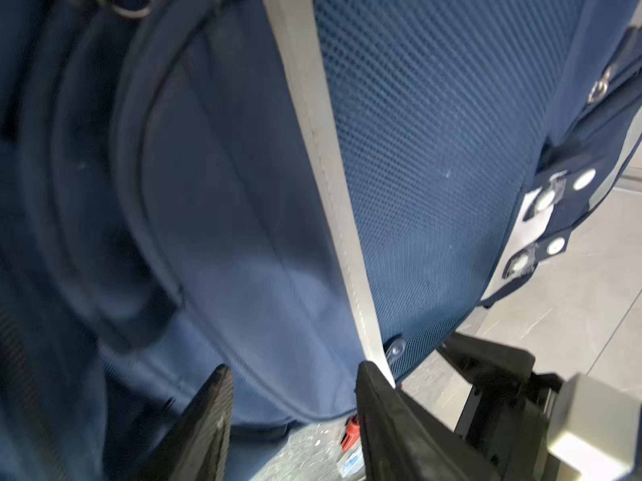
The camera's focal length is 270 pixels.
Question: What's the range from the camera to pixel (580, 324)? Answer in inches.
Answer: 25.3 in.

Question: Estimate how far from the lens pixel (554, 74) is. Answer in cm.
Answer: 10.9 cm.

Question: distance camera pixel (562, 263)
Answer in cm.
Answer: 67.2 cm.

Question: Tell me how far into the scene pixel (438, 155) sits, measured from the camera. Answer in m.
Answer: 0.102 m.

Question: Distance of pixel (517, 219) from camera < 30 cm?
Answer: Yes.

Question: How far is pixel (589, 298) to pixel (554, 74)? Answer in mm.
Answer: 736 mm.

